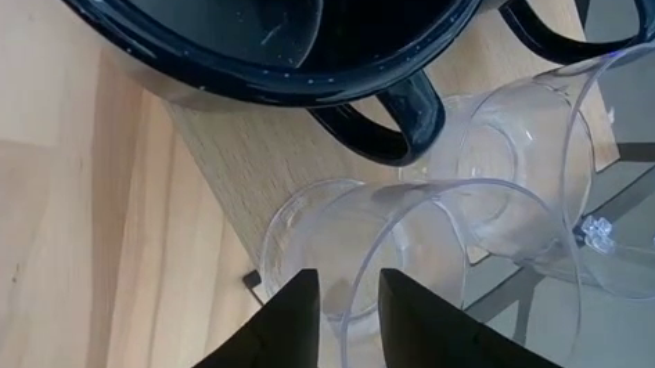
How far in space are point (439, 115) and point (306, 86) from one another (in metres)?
0.053

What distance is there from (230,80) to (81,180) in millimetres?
243

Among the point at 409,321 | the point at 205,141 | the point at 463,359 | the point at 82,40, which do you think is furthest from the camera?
the point at 82,40

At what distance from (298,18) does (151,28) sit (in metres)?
0.107

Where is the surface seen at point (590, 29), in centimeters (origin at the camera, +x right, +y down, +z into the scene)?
(85.2, -49.9, 149.6)

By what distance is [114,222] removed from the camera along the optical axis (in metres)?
0.286

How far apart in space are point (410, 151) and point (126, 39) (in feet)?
0.259

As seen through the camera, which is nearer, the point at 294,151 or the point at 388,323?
the point at 388,323

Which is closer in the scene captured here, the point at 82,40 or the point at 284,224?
the point at 284,224

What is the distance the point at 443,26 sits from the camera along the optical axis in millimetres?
95

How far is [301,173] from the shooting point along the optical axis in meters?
0.181

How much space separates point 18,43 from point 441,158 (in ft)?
0.819

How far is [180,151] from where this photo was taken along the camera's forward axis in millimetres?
301

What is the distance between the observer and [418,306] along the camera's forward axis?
0.084 metres

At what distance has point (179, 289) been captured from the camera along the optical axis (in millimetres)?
305

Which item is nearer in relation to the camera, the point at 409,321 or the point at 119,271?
the point at 409,321

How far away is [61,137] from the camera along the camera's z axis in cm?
27.1

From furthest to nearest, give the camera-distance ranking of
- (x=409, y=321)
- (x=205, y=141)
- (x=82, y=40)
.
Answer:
1. (x=82, y=40)
2. (x=205, y=141)
3. (x=409, y=321)

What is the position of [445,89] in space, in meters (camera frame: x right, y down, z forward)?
(0.053, -0.042, 0.205)

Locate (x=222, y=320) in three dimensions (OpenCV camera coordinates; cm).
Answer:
(-7.6, 9.9, 31.8)

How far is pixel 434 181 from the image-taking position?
19.6 cm

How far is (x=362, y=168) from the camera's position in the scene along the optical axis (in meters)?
0.191

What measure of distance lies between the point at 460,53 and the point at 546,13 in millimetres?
50
